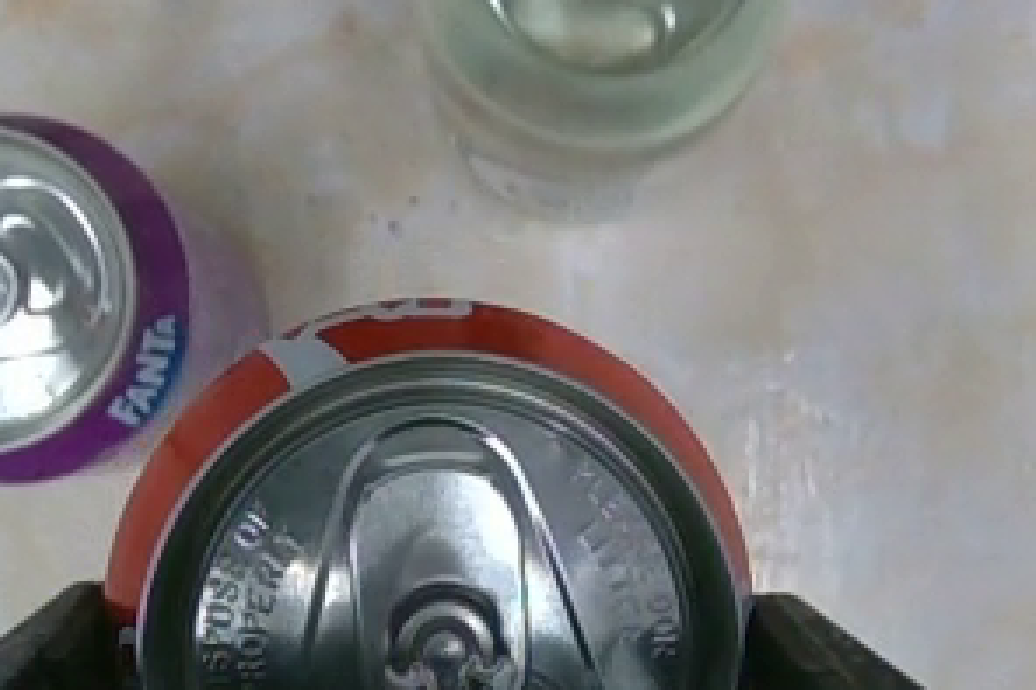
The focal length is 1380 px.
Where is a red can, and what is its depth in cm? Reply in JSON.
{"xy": [432, 562], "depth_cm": 12.3}
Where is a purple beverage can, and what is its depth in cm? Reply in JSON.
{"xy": [19, 306], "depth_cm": 22.6}
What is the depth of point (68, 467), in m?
0.237
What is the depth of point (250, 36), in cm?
33.9
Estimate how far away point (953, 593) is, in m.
0.338
